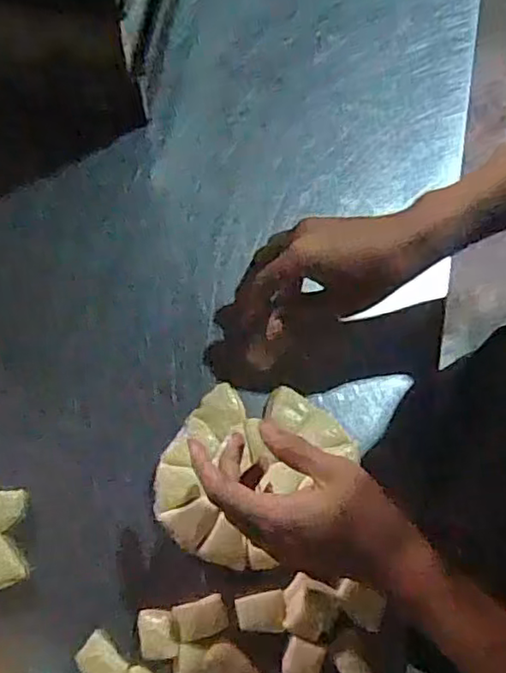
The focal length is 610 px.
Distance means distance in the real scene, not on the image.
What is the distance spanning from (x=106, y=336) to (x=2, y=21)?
0.886 feet

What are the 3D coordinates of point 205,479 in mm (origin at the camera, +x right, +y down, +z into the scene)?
(-31, 95, 390)

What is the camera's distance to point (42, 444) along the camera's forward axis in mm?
510

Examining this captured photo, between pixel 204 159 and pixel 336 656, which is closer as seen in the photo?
pixel 336 656

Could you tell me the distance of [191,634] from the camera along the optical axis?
43.7 cm

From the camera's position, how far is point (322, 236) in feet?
1.54

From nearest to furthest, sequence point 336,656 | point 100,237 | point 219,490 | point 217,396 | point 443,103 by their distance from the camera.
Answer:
point 219,490
point 336,656
point 217,396
point 100,237
point 443,103

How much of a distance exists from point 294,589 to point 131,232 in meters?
0.35

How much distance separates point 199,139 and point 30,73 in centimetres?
16.2

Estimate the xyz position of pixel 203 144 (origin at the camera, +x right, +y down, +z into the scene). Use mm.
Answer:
(-50, -174, 629)

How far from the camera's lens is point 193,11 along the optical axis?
681 millimetres

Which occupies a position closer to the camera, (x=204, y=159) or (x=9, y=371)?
(x=9, y=371)

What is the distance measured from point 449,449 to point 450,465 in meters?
0.01

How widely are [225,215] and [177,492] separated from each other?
265mm

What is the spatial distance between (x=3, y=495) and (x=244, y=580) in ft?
0.69

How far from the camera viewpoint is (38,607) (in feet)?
1.48

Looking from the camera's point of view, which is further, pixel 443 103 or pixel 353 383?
pixel 443 103

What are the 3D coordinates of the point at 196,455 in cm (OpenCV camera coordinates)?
(-3.9, 8.2, 40.2)

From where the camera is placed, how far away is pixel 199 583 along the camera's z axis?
0.46m

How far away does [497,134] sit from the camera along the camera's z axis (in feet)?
6.05

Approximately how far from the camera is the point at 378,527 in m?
0.36

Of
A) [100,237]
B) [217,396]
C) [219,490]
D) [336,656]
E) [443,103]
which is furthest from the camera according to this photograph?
[443,103]

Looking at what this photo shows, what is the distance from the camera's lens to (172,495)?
1.579 feet
